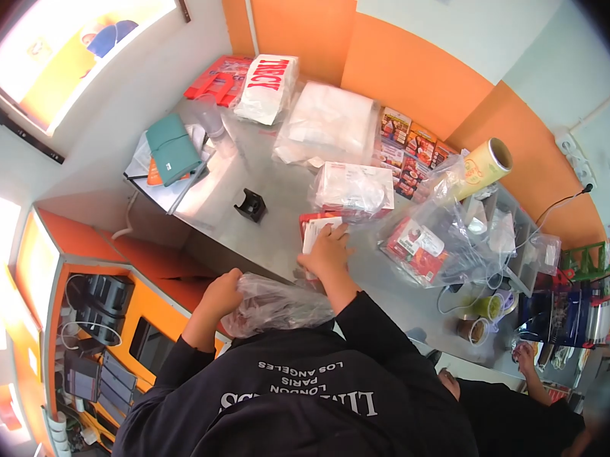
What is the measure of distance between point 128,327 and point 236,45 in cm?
122.5

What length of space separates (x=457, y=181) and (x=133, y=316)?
0.935 m

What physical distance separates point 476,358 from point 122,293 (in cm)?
121.7

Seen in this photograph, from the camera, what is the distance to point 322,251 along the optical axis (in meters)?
0.525

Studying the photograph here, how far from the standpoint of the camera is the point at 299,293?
55.3 centimetres

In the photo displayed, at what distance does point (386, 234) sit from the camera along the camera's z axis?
64.1cm

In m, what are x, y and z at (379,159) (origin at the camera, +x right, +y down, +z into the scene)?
(0.238, -0.219, 0.691)

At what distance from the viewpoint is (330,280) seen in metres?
0.476

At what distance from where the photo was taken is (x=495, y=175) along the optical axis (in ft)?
1.371

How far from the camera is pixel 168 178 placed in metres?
0.618

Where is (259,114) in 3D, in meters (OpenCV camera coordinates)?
(-0.130, -0.335, 0.619)

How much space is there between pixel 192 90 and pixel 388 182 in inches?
31.04

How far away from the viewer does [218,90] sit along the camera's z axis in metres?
0.730

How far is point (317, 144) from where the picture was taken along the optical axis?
2.288 ft

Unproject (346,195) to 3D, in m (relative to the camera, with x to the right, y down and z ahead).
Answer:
(0.098, -0.078, 0.541)

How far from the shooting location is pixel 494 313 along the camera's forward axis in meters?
0.532

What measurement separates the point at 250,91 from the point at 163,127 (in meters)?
0.341

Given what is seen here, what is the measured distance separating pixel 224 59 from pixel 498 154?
104.6 centimetres
